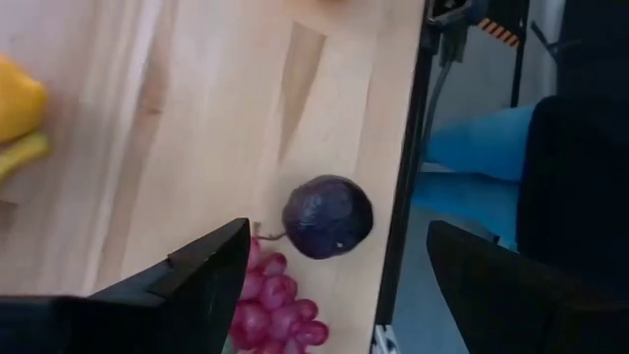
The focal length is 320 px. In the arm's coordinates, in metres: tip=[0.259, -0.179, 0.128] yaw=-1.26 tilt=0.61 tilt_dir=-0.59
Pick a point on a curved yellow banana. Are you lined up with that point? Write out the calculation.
Curved yellow banana: pixel (29, 147)
Going straight down, the gripper lands at: (238, 209)
Gap right in the picture ≈ -0.116 m
Gap up in the picture ≈ 0.038 m
Picture right, in the arm's axes = (cos(yaw), sin(yaw)) = (cos(-1.26), sin(-1.26)) = (0.306, -0.952)
Picture up, in the arm's axes = (-sin(yaw), cos(yaw)) = (0.952, 0.306)
Move = gap right × picture right + gap up × picture up = -0.116 × (0.306, -0.952) + 0.038 × (0.952, 0.306) = (0.001, 0.122) m
Target = tip + move = (0.259, -0.179) + (0.001, 0.122) = (0.260, -0.057) m
Length of the move = √(0.001² + 0.122²) = 0.122 m
Lined up (within 0.02 m)? 0.122 ≥ 0.02, so no
